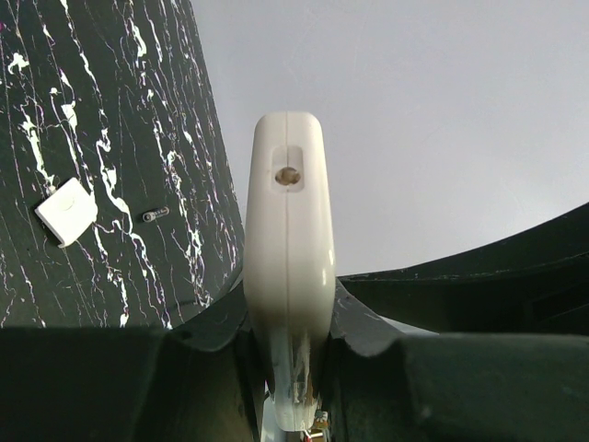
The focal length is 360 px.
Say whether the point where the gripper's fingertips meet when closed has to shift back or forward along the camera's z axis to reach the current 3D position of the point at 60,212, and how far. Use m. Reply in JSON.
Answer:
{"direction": "forward", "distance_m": 0.105}

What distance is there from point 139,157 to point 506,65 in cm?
68.9

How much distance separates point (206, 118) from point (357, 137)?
307 millimetres

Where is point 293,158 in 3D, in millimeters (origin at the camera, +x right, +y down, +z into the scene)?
(-1, -14, 78)

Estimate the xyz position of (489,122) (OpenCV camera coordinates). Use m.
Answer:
(0.388, -0.205, 0.714)

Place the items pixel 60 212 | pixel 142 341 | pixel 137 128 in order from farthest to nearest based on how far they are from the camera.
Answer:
pixel 137 128 > pixel 60 212 > pixel 142 341

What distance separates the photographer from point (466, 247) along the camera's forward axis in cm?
78.6

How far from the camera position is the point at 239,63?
0.72m

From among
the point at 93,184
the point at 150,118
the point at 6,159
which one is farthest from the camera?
the point at 150,118

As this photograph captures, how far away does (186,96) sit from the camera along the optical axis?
21.37 inches

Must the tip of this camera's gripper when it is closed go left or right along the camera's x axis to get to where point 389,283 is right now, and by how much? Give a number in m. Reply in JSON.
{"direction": "right", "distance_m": 0.045}

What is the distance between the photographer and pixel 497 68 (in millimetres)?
686

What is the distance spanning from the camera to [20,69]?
9.62 inches

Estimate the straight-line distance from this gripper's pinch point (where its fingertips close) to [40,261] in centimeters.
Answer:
18.8

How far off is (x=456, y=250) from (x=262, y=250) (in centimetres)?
81.2

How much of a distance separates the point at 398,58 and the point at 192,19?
393mm

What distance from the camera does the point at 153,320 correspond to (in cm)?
35.6

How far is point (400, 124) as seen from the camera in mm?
729

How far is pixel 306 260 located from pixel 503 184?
0.81 meters

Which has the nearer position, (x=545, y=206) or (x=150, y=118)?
(x=150, y=118)

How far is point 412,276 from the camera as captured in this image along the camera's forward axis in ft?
0.52

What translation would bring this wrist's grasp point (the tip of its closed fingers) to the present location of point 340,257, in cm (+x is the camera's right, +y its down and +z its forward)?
(10.2, 5.5, 66.5)

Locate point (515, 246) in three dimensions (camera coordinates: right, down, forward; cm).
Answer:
(8.9, 0.9, 14.4)

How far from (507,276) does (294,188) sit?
110 mm

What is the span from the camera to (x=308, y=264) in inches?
2.46

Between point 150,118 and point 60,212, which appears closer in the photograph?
point 60,212

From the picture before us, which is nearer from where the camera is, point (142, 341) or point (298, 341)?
point (142, 341)
